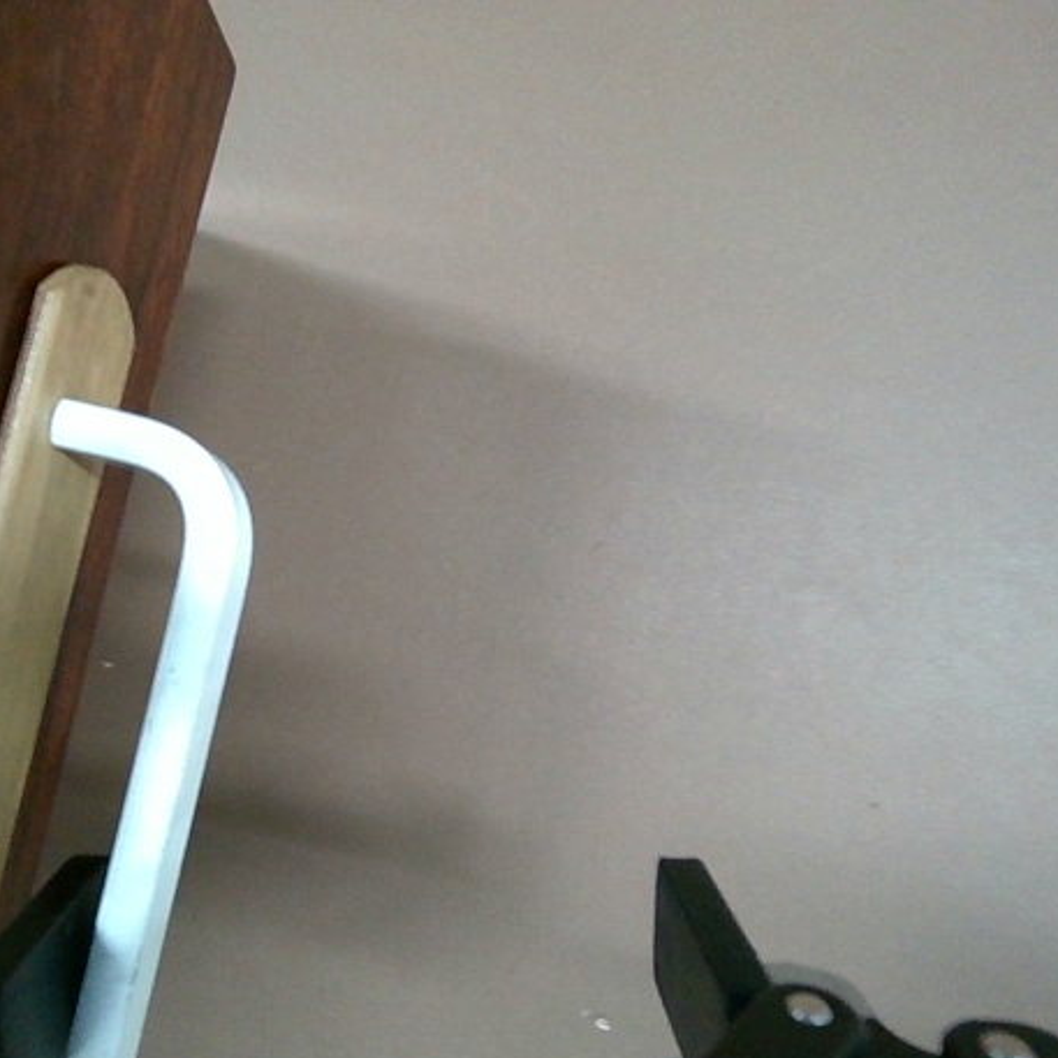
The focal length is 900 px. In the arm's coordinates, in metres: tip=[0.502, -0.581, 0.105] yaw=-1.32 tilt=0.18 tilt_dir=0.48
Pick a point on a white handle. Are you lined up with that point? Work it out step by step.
White handle: at (174, 741)
Where the gripper would land: (431, 797)
Gap right in the picture ≈ -0.025 m
Gap up in the picture ≈ 0.034 m
Picture right, in the arm's axes = (cos(yaw), sin(yaw)) = (cos(-1.32), sin(-1.32)) = (0.248, -0.969)
Picture up, in the arm's axes = (-sin(yaw), cos(yaw)) = (0.969, 0.248)
Move = gap right × picture right + gap up × picture up = -0.025 × (0.248, -0.969) + 0.034 × (0.969, 0.248) = (0.027, 0.033) m
Goal = tip + move = (0.502, -0.581) + (0.027, 0.033) = (0.529, -0.548) m
Distance to move = √(0.027² + 0.033²) = 0.043 m
Lined up (within 0.02 m)? 0.043 ≥ 0.02, so no
